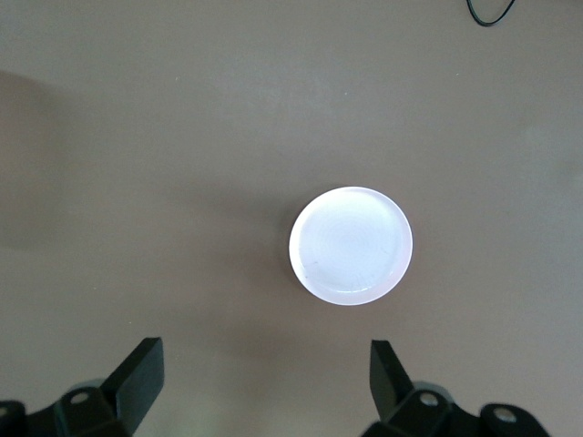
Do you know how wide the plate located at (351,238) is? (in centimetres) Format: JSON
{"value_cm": 18.5}
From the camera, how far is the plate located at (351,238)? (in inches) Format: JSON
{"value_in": 21.2}
